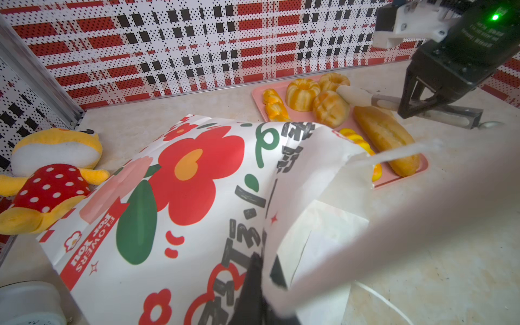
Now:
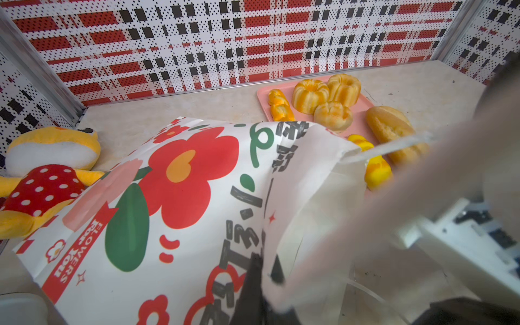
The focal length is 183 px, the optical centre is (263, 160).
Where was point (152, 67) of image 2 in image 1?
[149, 69]
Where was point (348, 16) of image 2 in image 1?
[336, 18]
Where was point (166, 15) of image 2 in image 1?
[162, 20]
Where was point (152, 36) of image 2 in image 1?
[149, 40]
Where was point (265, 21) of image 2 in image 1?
[258, 24]
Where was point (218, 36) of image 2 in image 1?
[213, 39]
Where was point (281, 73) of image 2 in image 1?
[274, 73]
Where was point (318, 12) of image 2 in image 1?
[308, 15]
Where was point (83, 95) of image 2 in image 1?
[80, 99]
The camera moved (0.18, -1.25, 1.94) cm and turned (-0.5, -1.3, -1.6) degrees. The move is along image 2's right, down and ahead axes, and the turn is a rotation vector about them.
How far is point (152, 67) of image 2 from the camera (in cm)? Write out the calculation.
In image 1: (149, 69)
Lens distortion: small, but non-square pixels can throw off triangulation
Depth by eye ≈ 49.6 cm
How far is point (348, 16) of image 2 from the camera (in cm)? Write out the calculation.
In image 1: (336, 18)
Lens distortion: small, but non-square pixels can throw off triangulation
Depth by eye ≈ 53.5 cm
